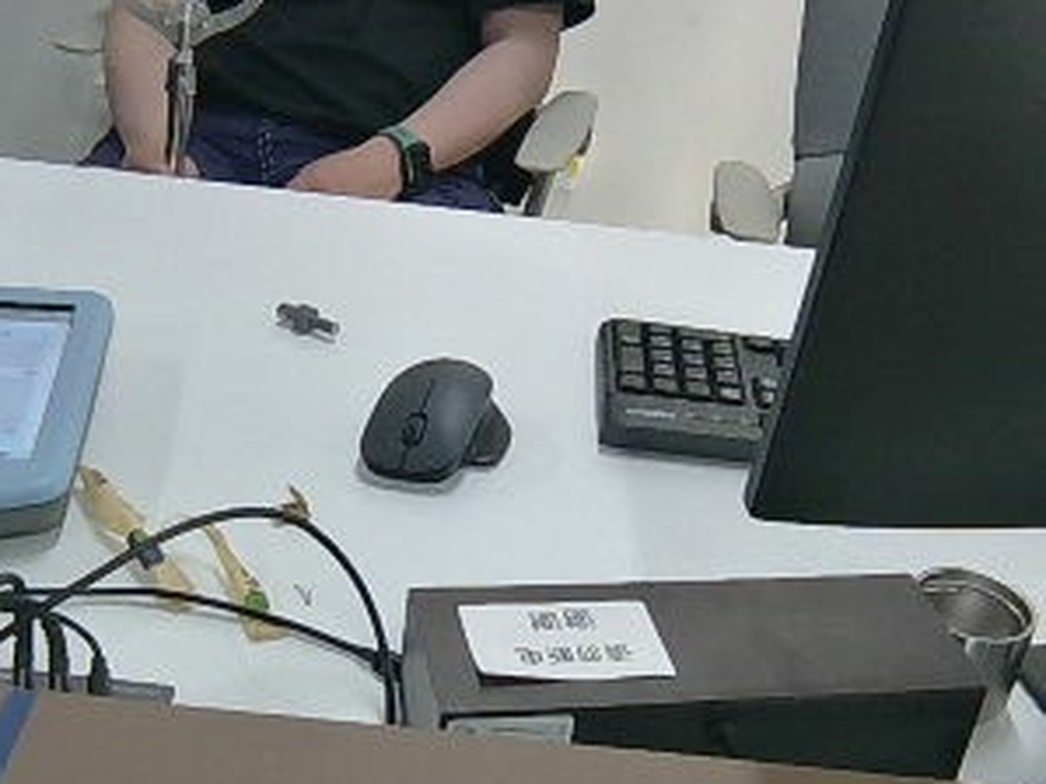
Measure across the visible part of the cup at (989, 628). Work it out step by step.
Physical size ≈ 5.8 cm
Endpoints: (961, 567), (1014, 681)
Size in the image = √((1014 - 961)² + (681 - 567)²) = 126 px
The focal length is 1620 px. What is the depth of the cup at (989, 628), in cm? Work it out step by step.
Distance = focal length × physical size / size in the image = 1620 × 5.8 / 126 = 74.6 cm
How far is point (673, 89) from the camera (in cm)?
237.9
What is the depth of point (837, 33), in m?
1.653
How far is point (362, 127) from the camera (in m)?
1.691
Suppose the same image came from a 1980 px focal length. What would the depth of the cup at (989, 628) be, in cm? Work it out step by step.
Distance = focal length × physical size / size in the image = 1980 × 5.8 / 126 = 91.1 cm
